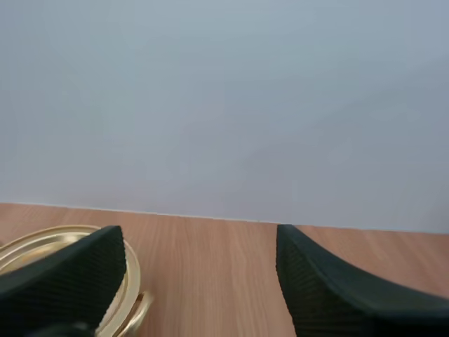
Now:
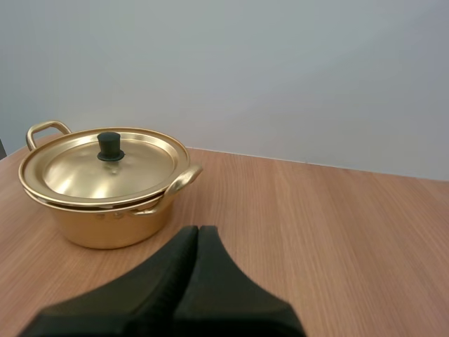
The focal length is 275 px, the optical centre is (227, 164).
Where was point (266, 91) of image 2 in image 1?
[219, 162]
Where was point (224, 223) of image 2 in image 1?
[180, 325]
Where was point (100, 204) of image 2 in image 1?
out of view
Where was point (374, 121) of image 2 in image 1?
[323, 185]
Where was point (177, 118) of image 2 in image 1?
[126, 187]
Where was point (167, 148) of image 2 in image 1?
hidden
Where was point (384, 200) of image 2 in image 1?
hidden
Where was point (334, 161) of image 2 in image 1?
[288, 219]
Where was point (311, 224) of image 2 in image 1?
[266, 310]
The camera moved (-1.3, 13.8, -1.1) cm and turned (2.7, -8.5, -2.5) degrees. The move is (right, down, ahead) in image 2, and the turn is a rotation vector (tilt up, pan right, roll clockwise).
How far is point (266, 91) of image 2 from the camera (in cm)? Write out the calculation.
In image 1: (219, 162)
Lens distortion: small
Corrected for the turn = (219, 162) rotated by (-2.7, 8.5, 2.5) degrees = (260, 176)
Parallax in y = 176 − 91 = 85 px
Pixels from centre = 176 − 164 = 12 px
Depth = (focal length × move down − pixels from centre × move ahead) ÷ parallax = (275 × 13.8 − 12 × (-1.1)) ÷ 85 = (3795 − (-13.2)) ÷ 85 = 3808.2 ÷ 85 = 44.8 cm
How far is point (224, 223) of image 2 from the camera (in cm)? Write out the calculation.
In image 1: (180, 325)
Lens distortion: small
Corrected for the turn = (180, 325) rotated by (-2.7, 8.5, 2.5) degrees = (213, 339)
Parallax in y = 339 − 223 = 116 px
Pixels from centre = 339 − 164 = 175 px
Depth = (focal length × move down − pixels from centre × move ahead) ÷ parallax = (275 × 13.8 − 175 × (-1.1)) ÷ 116 = (3795 − (-192.5)) ÷ 116 = 3987.5 ÷ 116 = 34.4 cm
